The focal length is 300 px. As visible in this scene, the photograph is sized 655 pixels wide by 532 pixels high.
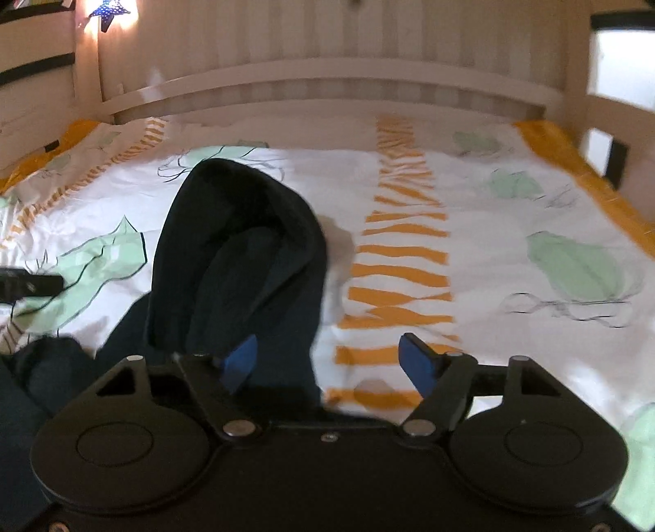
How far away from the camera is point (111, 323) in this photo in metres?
0.24

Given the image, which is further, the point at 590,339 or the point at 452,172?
the point at 452,172

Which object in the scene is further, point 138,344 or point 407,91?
point 407,91

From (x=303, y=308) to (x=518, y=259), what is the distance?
0.23 metres

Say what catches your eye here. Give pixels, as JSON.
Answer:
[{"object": "star-shaped lamp", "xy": [109, 10]}]

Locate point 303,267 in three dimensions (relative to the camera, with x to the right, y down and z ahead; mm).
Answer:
(-24, -3, 251)

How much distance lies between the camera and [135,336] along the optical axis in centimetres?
19.4

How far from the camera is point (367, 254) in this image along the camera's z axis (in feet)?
1.01

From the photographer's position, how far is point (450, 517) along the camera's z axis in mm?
33

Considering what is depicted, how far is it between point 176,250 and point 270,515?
27.5 cm

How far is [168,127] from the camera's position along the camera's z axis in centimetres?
86.2

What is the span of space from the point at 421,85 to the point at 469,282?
30.05 inches

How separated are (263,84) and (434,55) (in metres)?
0.55

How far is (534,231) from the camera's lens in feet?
1.06

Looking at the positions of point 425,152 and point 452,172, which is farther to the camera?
point 425,152

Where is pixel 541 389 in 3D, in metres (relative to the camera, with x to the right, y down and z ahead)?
(0.061, 0.035, 0.069)

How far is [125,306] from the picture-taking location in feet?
0.84

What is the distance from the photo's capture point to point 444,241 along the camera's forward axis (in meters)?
0.31
